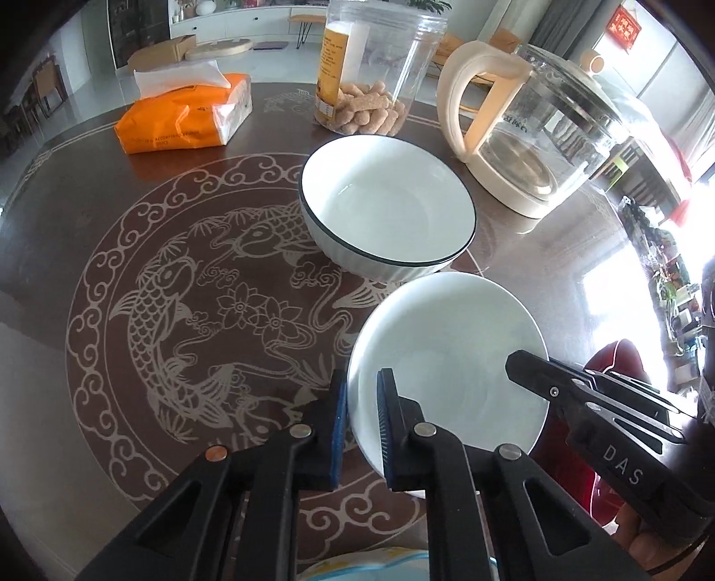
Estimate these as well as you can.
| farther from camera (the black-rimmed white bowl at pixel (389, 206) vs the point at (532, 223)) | The point at (532, 223) |
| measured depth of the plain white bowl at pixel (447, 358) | 15.9 centimetres |
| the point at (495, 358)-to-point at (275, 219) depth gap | 4.7 centimetres |
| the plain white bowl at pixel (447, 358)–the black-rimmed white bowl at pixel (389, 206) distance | 11.1 centimetres |
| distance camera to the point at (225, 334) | 16.0 centimetres |
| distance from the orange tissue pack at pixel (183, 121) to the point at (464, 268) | 30.0 centimetres |
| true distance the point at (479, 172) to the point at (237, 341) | 28.6 centimetres |
